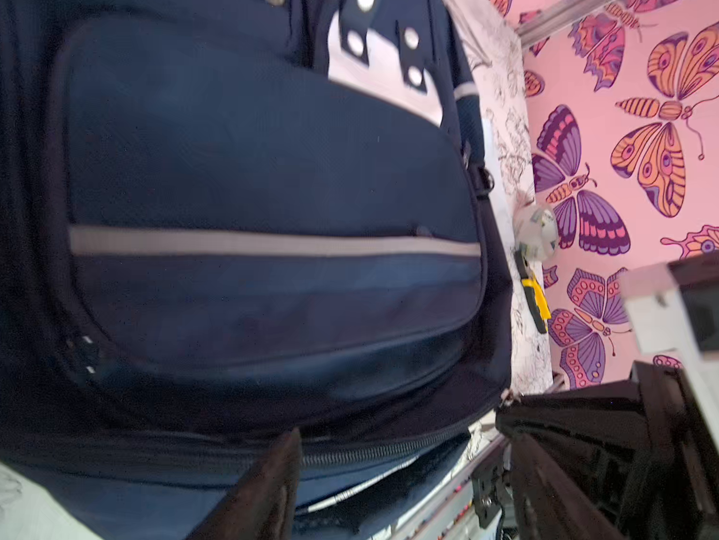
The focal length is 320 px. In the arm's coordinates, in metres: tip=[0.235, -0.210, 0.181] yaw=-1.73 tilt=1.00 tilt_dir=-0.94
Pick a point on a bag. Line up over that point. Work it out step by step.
Bag: pixel (235, 270)
Where the gripper would land: (401, 455)
Error right in the image ≈ -0.018 m
Error up in the image ≈ 0.059 m
Image right, in the arm's axes = (cos(yaw), sin(yaw)) = (cos(-1.73), sin(-1.73)) = (-0.159, -0.987)
Image up, in the arm's axes = (-sin(yaw), cos(yaw)) = (0.987, -0.159)
Move = error right · image right + error up · image up = -0.018 · (-0.159, -0.987) + 0.059 · (0.987, -0.159) = (0.061, 0.008) m
New position = tip + move = (0.235, -0.210) + (0.061, 0.008) = (0.296, -0.202) m
Distance to move = √(0.061² + 0.008²) = 0.062 m
Lined up already (within 0.02 m)? 0.062 ≥ 0.02, so no
